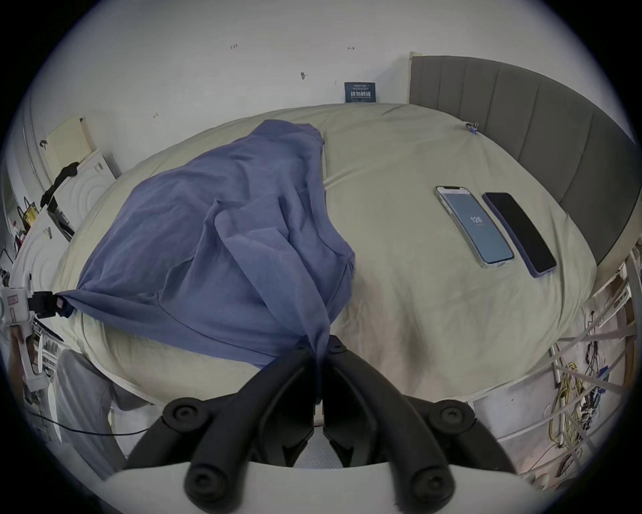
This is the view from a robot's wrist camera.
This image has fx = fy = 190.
Operator: Figure out the depth difference between the surface at (301, 190) and the closer surface at (395, 328)
(in mm)
Robot: The surface at (301, 190) is farther by 107 millimeters.
Operator: Figure out the depth difference between the surface at (382, 141) and the closer surface at (379, 260)
(in mm)
Robot: The surface at (382, 141) is farther by 158 millimeters.
Operator: Figure out the depth difference between the surface at (270, 164) and the closer surface at (435, 244)
(in mm)
Robot: The surface at (270, 164) is farther by 119 millimeters.
Operator: camera to the surface at (355, 221) distance pls
(in mm)
Robot: I'd estimate 216 millimeters.
Operator: How far is the surface at (435, 244) to the surface at (355, 221)? (in mm)
Robot: Around 96 millimeters.
Operator: How far apart, point to point, are the surface at (395, 328) and the surface at (379, 260)? (in mm)
Robot: Roughly 69 millimeters.
